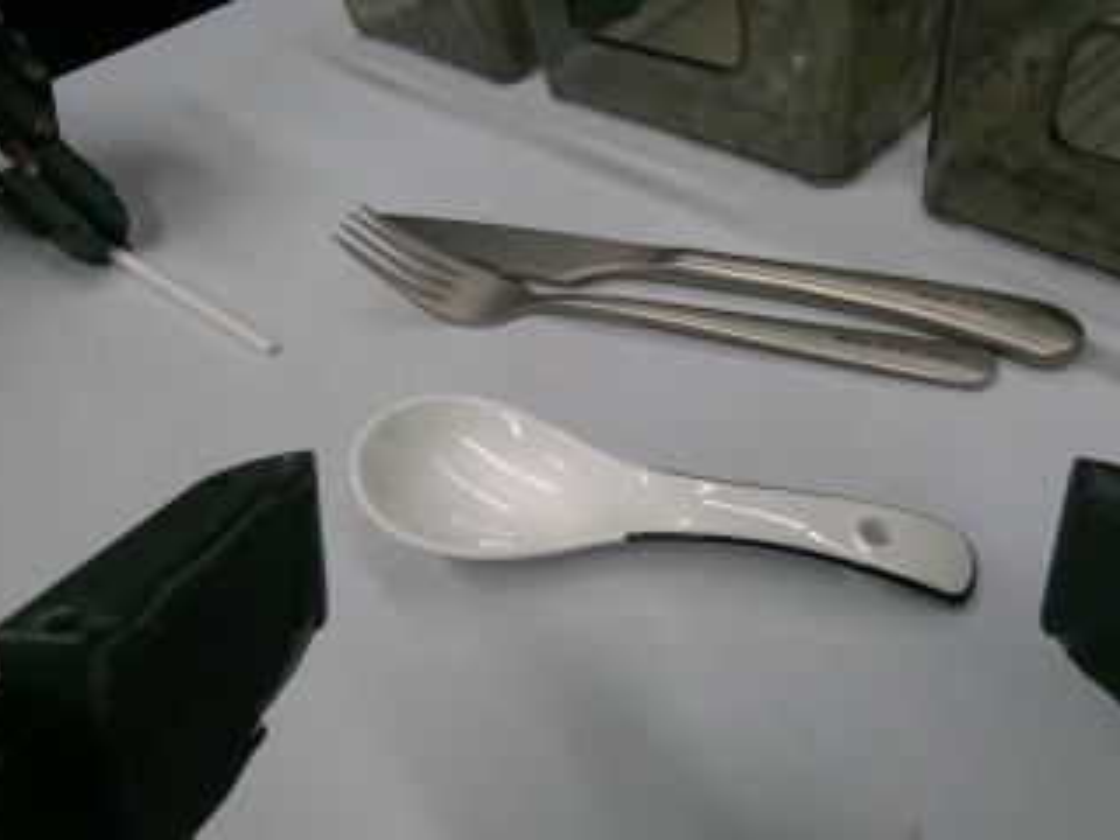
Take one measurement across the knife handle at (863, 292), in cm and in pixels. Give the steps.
True span: about 11.0 cm
Edges: (672, 248), (1081, 343)
Span in pixels = sqrt((1081 - 672)^2 + (343 - 248)^2) = 420 px
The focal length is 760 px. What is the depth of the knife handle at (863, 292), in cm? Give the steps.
Depth = focal length * true span / span in pixels = 760 * 11.0 / 420 = 19.9 cm
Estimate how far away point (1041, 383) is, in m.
0.177
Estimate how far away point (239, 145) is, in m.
0.360
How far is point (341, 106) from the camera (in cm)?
36.5
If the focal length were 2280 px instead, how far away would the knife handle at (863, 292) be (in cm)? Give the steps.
Depth = focal length * true span / span in pixels = 2280 * 11.0 / 420 = 59.7 cm
